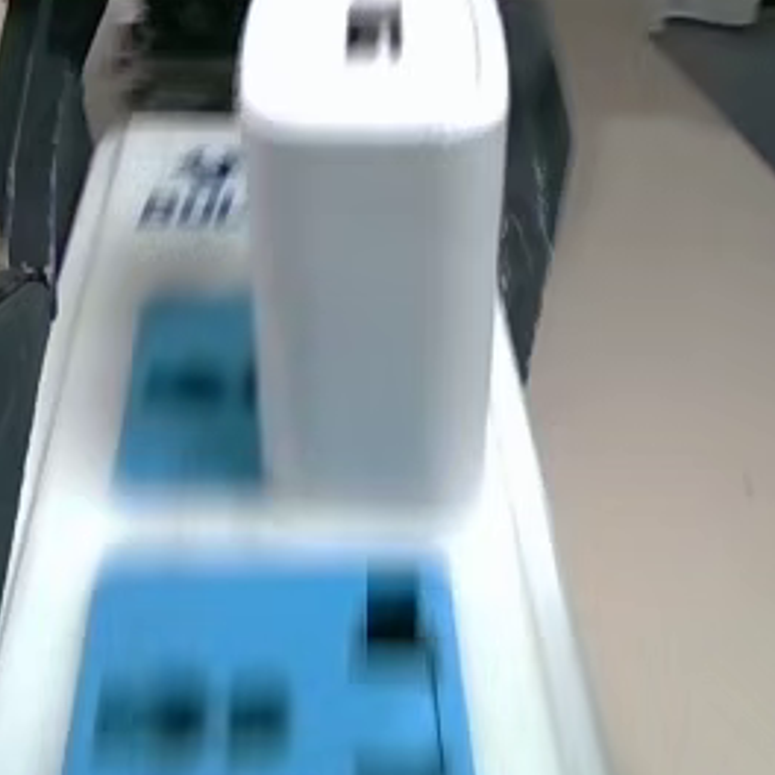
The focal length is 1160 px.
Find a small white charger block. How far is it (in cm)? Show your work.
Location: (371, 218)
Edge pixels: (248, 224), (500, 224)
Apparent size = 500 - 248 = 252 px
Physical size ~ 2.5 cm
Depth = focal length * physical size / apparent size = 1160 * 2.5 / 252 = 11.5 cm
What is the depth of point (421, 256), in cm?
11.2
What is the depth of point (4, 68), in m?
0.183
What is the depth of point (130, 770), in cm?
10.1
